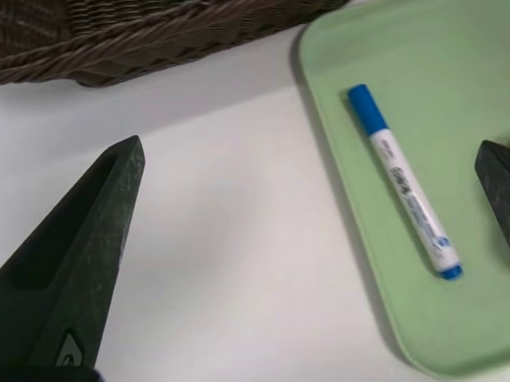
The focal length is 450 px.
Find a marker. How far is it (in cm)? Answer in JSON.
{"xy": [432, 234], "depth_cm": 28.7}
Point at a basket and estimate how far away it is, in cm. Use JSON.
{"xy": [72, 3], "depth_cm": 36.9}
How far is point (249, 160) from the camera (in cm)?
33.2
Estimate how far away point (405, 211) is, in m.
0.307
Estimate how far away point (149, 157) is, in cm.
34.1
